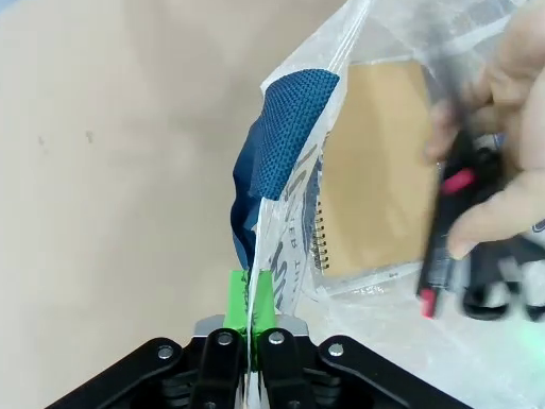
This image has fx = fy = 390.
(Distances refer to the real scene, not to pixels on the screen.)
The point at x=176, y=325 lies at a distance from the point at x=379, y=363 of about 329mm.
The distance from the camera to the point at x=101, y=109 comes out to 354mm.
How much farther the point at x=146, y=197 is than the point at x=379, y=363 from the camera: 272mm.
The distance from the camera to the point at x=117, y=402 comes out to 81mm.
